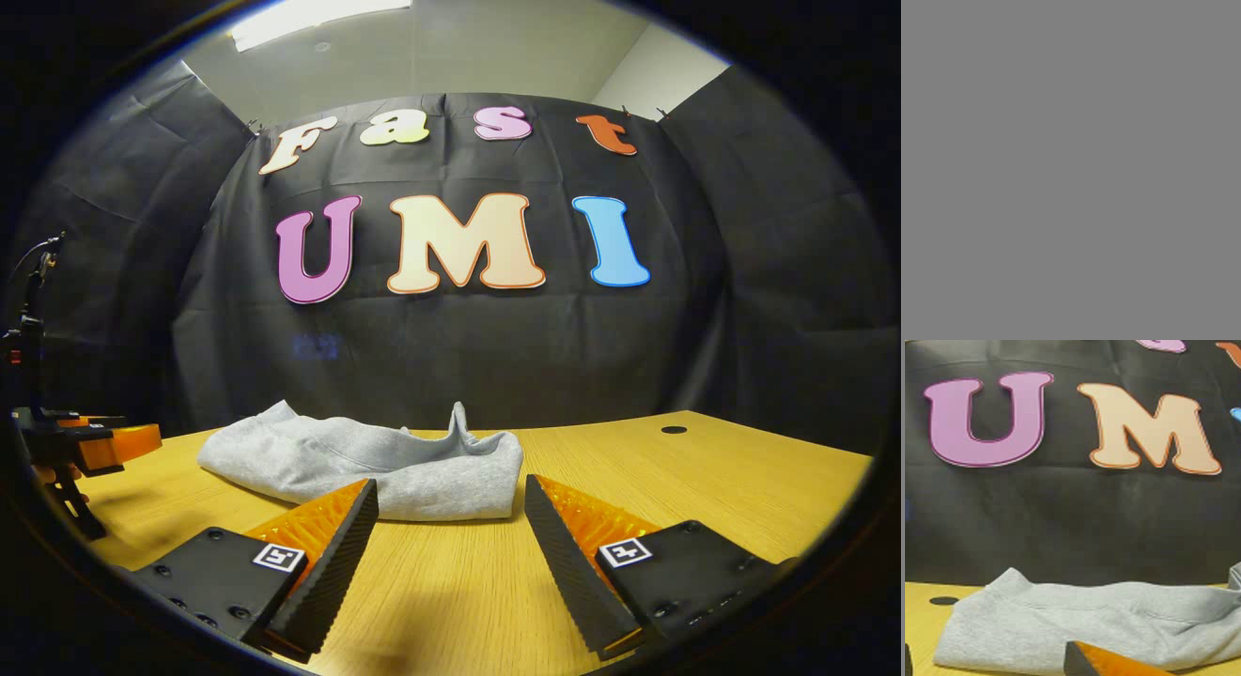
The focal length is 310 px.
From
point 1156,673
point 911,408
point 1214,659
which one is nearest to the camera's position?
point 1156,673

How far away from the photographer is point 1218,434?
75.8cm

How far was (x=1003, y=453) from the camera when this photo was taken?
0.717 meters

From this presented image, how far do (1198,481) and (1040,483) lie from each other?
39.9 centimetres

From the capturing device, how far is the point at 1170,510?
72.4 centimetres

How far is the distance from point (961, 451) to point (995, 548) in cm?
28.4

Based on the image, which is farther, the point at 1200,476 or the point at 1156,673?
the point at 1200,476

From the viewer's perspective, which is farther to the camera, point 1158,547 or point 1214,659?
point 1158,547

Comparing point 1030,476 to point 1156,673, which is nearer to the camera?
point 1156,673

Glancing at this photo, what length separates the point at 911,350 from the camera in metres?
0.691

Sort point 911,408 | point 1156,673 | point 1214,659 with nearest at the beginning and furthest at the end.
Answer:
point 1156,673, point 1214,659, point 911,408

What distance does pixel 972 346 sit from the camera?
747 mm

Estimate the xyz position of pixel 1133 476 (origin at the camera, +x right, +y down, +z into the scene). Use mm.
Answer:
(152, -87, 740)

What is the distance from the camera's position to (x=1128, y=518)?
0.728m

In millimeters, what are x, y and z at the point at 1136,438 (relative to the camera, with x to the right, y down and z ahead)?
(168, -199, 751)

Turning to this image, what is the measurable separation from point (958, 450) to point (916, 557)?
1.040 feet

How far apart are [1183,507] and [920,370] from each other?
80.3 cm

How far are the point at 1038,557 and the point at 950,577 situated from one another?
0.222m

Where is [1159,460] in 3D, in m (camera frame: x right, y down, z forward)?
(0.221, -0.135, 0.740)

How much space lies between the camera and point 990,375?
0.743 meters

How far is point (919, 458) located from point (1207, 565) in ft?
2.531

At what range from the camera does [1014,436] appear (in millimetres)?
725

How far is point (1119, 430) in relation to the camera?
756 mm
